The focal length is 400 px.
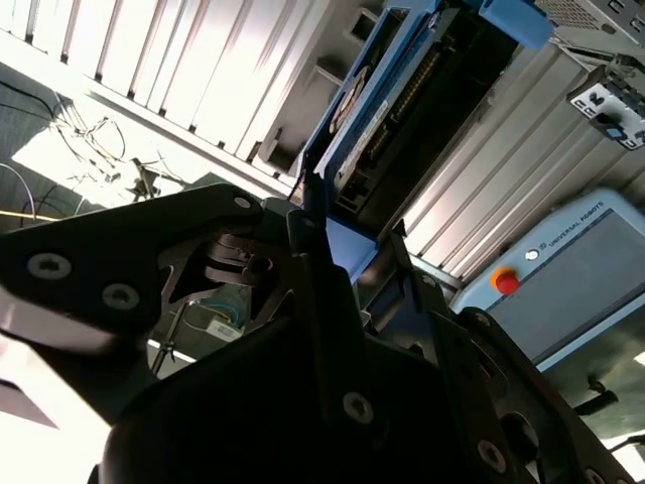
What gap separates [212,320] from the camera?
5.757 ft

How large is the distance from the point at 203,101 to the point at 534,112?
1.311 ft

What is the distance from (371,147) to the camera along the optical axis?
12.8 cm

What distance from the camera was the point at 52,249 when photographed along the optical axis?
6.9 cm

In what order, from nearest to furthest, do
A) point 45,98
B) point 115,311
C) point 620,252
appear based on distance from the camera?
point 115,311 → point 620,252 → point 45,98

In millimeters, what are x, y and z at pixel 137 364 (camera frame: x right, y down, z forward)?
(-32, 21, 68)

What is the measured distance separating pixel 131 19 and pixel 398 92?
0.43m

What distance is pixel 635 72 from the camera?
32.6cm

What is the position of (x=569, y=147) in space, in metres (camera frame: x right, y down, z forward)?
(0.314, -0.116, 0.498)

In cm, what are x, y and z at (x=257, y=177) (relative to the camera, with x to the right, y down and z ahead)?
(-8.4, -8.2, 53.0)

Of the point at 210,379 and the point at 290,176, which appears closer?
the point at 210,379

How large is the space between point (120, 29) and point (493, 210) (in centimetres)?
51.0

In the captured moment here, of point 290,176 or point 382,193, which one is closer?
point 382,193

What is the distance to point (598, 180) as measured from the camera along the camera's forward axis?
0.52 m

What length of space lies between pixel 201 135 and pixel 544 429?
19.25 inches

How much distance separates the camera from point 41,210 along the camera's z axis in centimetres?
150.0

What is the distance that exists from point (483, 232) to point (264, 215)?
1.685ft

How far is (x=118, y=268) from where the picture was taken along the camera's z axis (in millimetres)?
72

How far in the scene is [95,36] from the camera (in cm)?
44.1

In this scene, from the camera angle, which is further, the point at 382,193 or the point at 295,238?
the point at 382,193

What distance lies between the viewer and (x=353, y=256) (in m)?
0.14

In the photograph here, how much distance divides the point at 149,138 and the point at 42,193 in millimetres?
1256

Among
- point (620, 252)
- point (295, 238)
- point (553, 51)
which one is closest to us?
point (295, 238)
